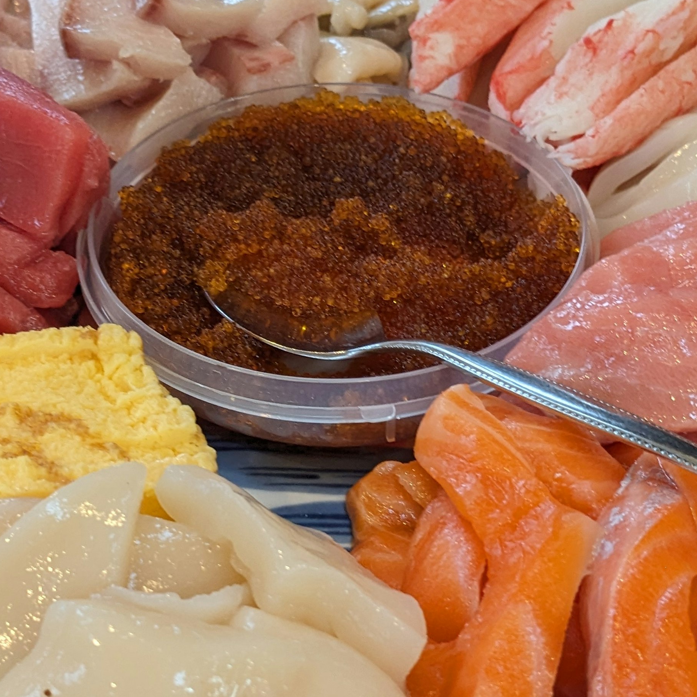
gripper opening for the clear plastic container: 108 mm
